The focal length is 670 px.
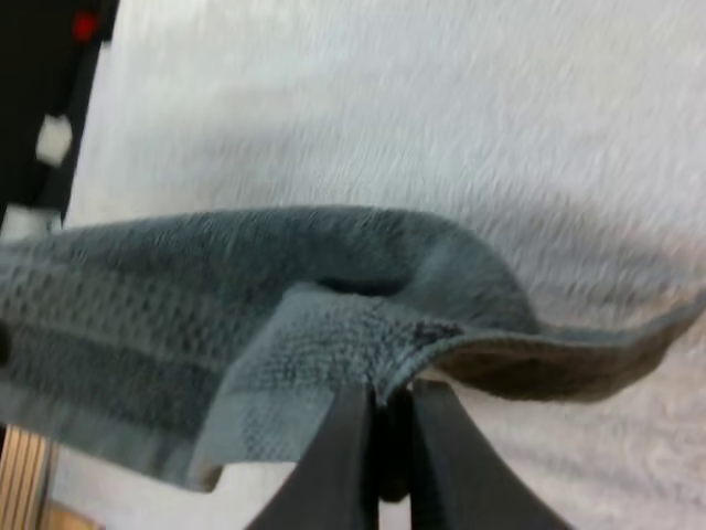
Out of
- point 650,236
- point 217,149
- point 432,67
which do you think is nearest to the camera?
point 650,236

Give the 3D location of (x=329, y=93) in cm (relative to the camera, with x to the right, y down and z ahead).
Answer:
(-2.1, -11.8, 43.6)

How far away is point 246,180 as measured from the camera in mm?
474

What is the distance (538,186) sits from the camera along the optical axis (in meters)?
0.34

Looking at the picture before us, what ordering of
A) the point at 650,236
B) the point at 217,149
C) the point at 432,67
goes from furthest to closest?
the point at 217,149 > the point at 432,67 > the point at 650,236

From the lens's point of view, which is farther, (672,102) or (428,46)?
(428,46)

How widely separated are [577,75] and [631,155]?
5.2cm

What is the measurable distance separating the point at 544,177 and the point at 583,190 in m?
0.02

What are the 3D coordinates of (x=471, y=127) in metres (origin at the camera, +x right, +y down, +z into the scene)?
(0.060, -0.080, 0.366)

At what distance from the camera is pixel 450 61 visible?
38.1cm

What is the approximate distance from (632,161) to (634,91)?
3.4 centimetres

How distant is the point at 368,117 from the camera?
411mm

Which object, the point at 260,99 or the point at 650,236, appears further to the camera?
the point at 260,99

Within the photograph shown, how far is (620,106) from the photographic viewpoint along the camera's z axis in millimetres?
320

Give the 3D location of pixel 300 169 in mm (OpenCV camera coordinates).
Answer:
(-40, -69, 441)

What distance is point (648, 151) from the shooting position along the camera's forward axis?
1.012ft

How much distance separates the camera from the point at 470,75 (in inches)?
14.62

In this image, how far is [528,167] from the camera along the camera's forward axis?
34.2 cm

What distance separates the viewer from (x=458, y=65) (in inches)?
14.87

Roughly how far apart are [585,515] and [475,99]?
21.5 centimetres

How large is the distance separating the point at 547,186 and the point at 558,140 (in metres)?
0.02

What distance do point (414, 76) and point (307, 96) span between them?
0.282 feet

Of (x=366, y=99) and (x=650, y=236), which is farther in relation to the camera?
(x=366, y=99)
